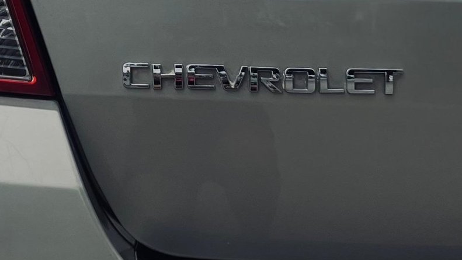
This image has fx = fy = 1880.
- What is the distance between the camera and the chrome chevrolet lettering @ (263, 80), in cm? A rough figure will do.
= 157
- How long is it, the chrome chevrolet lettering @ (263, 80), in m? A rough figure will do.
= 0.23
